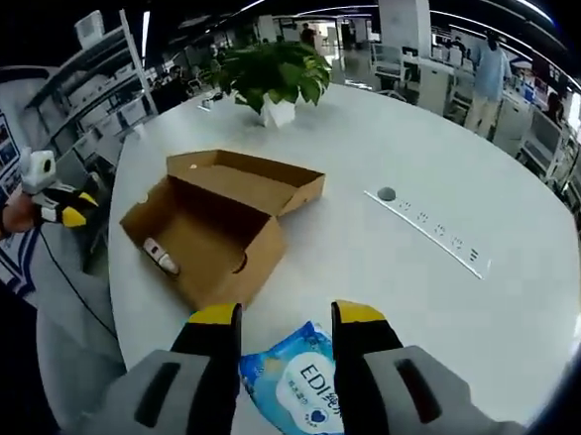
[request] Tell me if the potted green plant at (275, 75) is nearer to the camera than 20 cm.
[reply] No
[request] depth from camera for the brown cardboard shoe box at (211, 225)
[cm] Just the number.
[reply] 39.2
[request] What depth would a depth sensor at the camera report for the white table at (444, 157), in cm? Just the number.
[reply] 43.8
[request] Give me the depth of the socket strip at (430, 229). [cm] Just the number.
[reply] 31.4
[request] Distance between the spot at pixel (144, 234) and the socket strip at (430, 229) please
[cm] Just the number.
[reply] 56.9
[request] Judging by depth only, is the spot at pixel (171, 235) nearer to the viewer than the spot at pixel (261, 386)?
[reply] No
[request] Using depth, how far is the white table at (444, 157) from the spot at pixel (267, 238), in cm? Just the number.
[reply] 51.6
